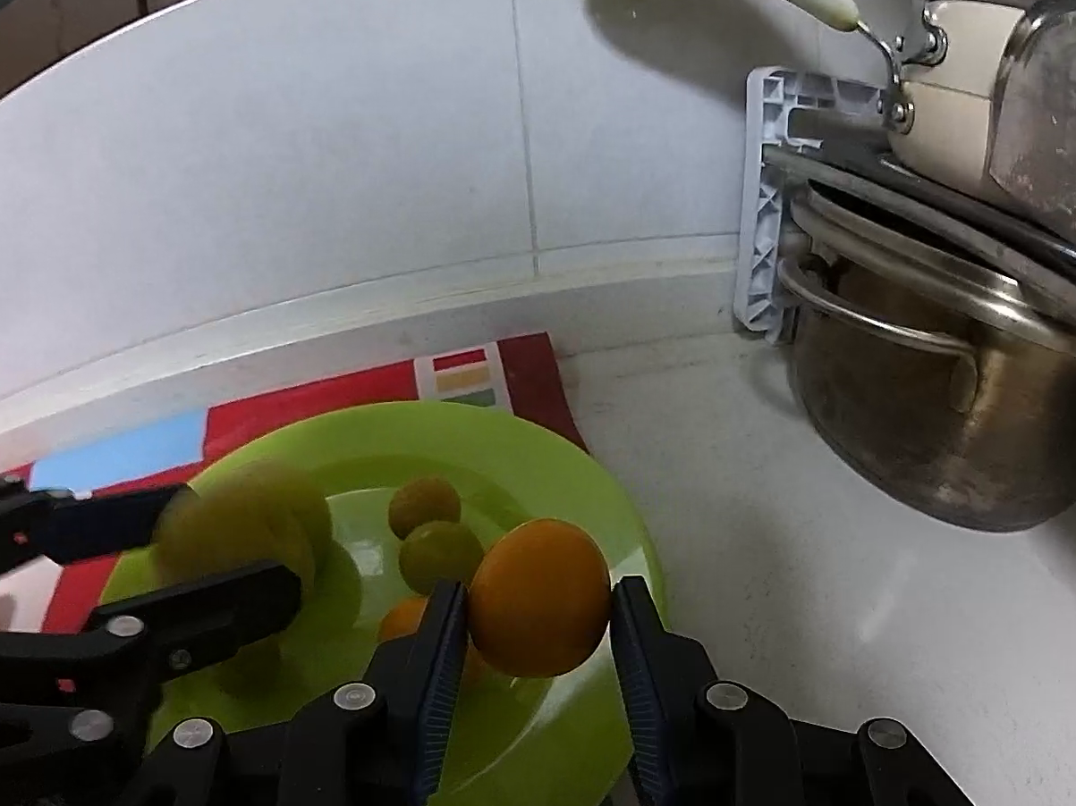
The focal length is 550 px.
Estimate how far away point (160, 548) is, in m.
0.136
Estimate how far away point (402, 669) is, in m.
0.089
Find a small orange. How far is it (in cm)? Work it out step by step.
Pixel: (542, 585)
Edges: (539, 519), (539, 676)
Apparent size = 676 - 519 = 157 px
True size ≈ 3.5 cm
Distance = focal length × true size / apparent size = 550 × 3.5 / 157 = 12.3 cm
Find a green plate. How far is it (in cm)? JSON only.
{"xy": [538, 754], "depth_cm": 13.3}
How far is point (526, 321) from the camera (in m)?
0.302
